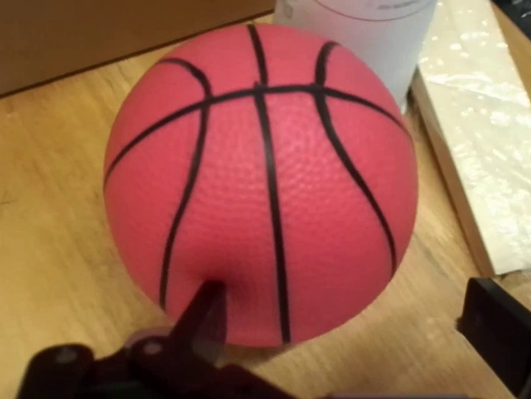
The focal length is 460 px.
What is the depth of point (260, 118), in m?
0.134
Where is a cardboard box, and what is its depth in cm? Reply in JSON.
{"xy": [17, 51], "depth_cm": 23.2}
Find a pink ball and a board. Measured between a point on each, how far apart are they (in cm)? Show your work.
Pink ball: at (255, 187), depth ≈ 13.4 cm
Board: at (492, 151), depth ≈ 23.2 cm
Gap in the image plane ≈ 12.2 cm
Depth gap = 23.2 - 13.4 = 9.8 cm
Total distance = √(gap in the image plane² + depth gap²) = √(12.2² + 9.8²) = 15.6 cm
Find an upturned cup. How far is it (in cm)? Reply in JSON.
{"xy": [374, 43], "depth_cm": 19.1}
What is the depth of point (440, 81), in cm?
24.0
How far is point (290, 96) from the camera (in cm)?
13.7
